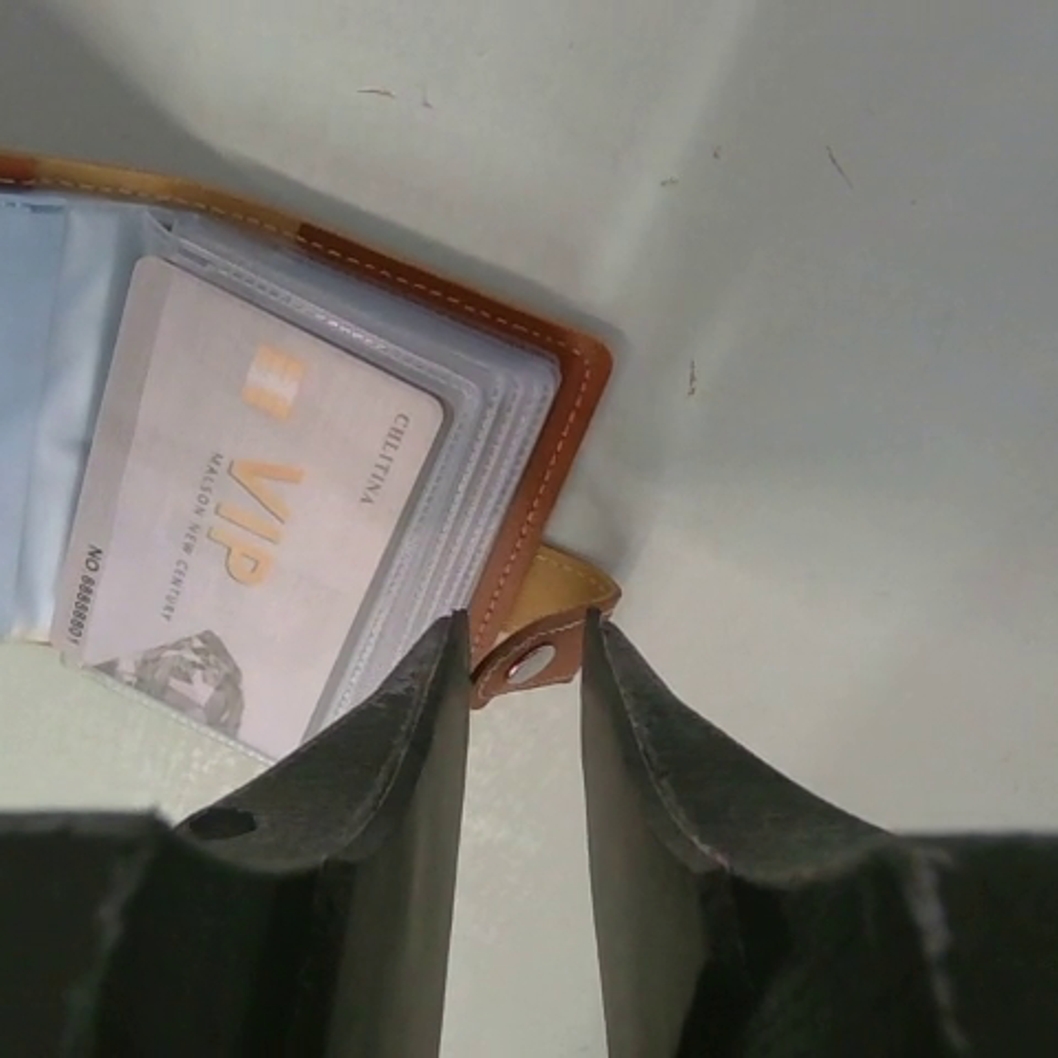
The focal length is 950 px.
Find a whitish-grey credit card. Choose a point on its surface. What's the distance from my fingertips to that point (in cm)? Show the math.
Where the fingertips would meet: at (522, 637), depth ≈ 14.9 cm
Whitish-grey credit card: at (261, 446), depth ≈ 16.2 cm
Ahead = object depth - fingertip depth = 16.2 - 14.9 = 1.3 cm
Right of the fingertips ≈ -4.5 cm
Down from the fingertips ≈ -3.1 cm
Total distance = sqrt(ahead^2 + right^2 + down^2) = sqrt(1.3^2 + (-4.5)^2 + (-3.1)^2) = 5.6 cm
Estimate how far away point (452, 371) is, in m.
0.155
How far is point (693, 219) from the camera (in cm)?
15.6
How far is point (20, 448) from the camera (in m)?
0.167
